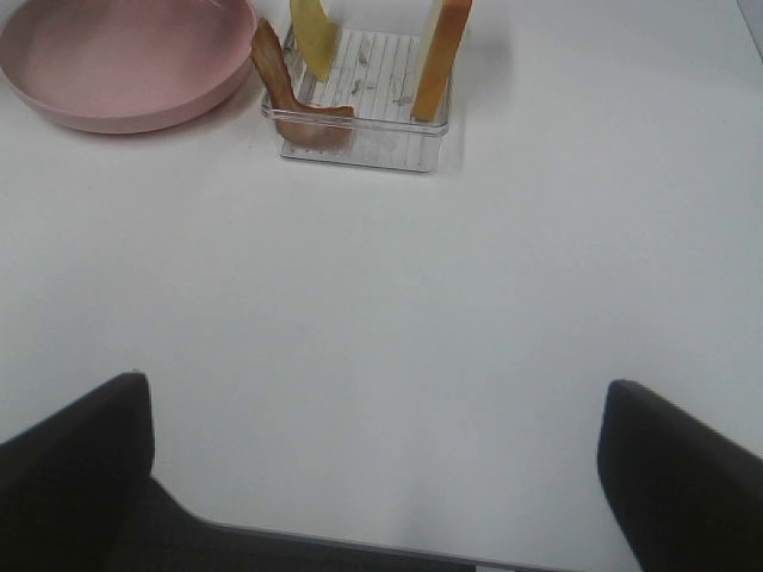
sideways and up-down end effector shift to the cheese slice located at <438, 44> (centimeters): right: 4.6, up: 6.7
the cheese slice located at <438, 44> forward separation from the fingertips along the tool axis (centimeters): 34.5
